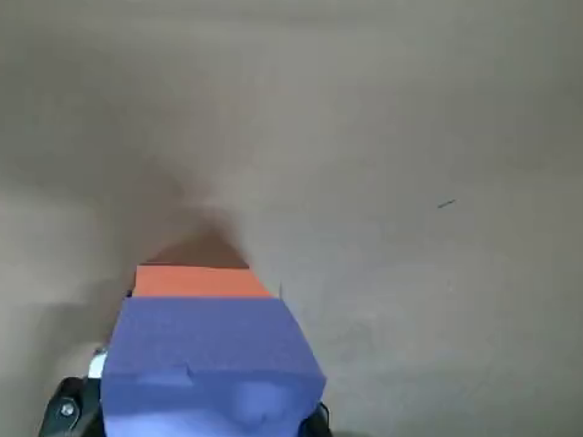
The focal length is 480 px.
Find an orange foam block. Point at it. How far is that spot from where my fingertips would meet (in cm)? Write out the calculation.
Where the fingertips would meet: pixel (215, 400), depth ≈ 15.6 cm
Orange foam block: pixel (157, 280), depth ≈ 21.3 cm
Ahead = object depth - fingertip depth = 21.3 - 15.6 = 5.7 cm
Right of the fingertips ≈ -2.9 cm
Down from the fingertips ≈ -3.4 cm
Distance = √(ahead² + right² + down²) = √(5.7² + (-2.9)² + (-3.4)²) = 7.2 cm
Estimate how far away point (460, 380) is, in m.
0.285
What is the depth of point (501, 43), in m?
0.250
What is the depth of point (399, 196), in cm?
25.7
